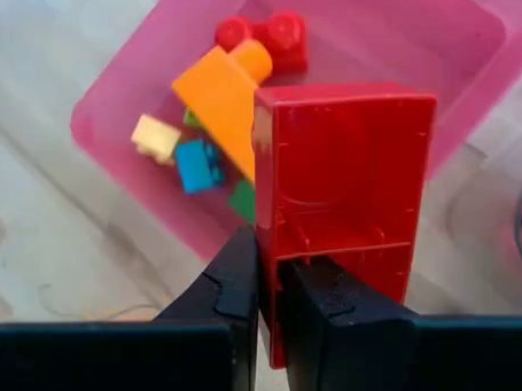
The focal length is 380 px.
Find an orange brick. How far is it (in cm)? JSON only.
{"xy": [217, 85], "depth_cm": 22.6}
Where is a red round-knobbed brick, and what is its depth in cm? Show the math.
Pixel: (234, 29)
Edges: (216, 42), (248, 22)
Apparent span = √((248 - 216)² + (42 - 22)²) = 38 px
Real span ≈ 2.5 cm
Depth = focal length × real span / apparent span = 380 × 2.5 / 38 = 25.0 cm
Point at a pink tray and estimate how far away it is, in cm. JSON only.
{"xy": [444, 36], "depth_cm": 25.6}
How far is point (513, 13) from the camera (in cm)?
24.9
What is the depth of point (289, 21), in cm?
24.0
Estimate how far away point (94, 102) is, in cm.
30.2
